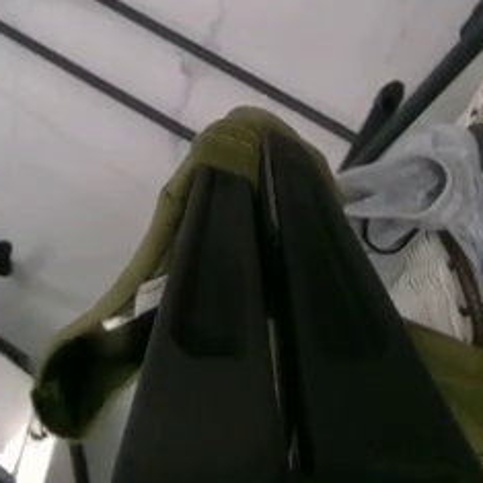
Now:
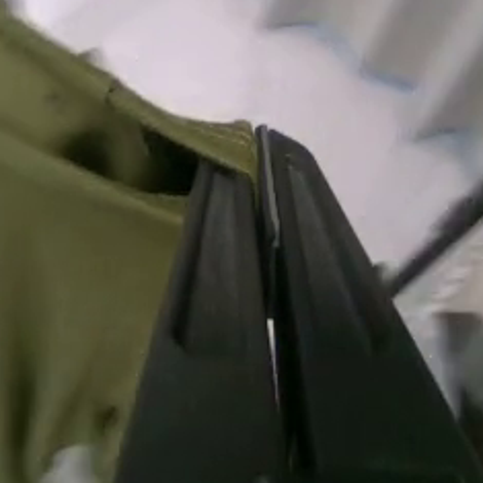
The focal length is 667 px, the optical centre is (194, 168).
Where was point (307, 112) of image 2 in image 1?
out of view
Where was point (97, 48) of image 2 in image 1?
out of view
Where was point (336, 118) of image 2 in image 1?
out of view
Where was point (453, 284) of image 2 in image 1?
out of view
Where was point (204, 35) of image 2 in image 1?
out of view
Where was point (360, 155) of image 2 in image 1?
out of view
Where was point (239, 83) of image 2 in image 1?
out of view
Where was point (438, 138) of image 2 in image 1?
out of view
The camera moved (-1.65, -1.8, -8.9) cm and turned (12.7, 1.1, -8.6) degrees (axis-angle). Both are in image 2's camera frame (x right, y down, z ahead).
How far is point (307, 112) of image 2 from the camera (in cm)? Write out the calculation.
Match in image 1: out of view, so can't triangulate
Depth ≈ 145.0 cm
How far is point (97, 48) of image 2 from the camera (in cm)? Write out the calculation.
Match in image 1: out of view, so can't triangulate
Depth ≈ 144.5 cm
